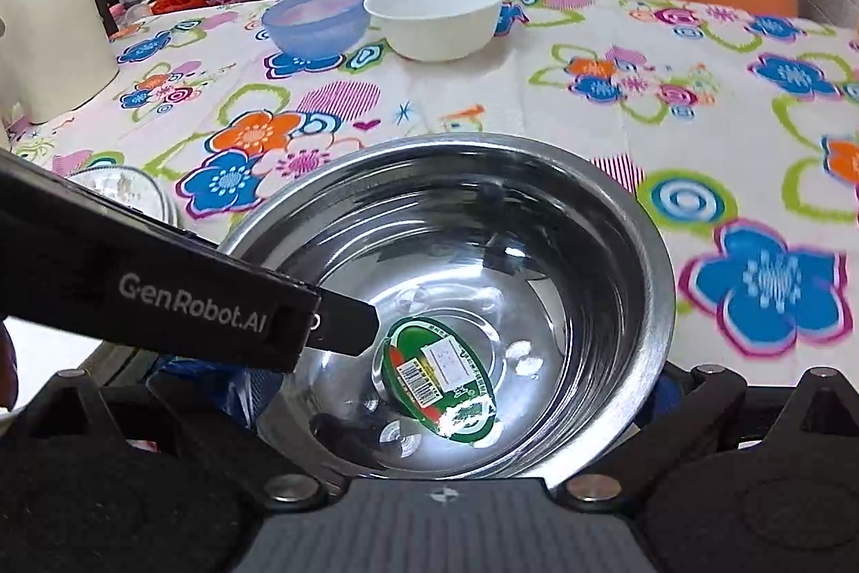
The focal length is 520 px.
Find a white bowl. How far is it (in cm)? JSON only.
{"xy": [437, 24], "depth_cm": 35.0}
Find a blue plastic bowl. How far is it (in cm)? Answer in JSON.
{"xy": [314, 24], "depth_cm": 38.2}
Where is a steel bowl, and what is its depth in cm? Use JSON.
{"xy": [506, 242], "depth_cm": 16.7}
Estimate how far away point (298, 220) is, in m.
0.165
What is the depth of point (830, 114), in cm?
29.9
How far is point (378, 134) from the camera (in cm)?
32.3
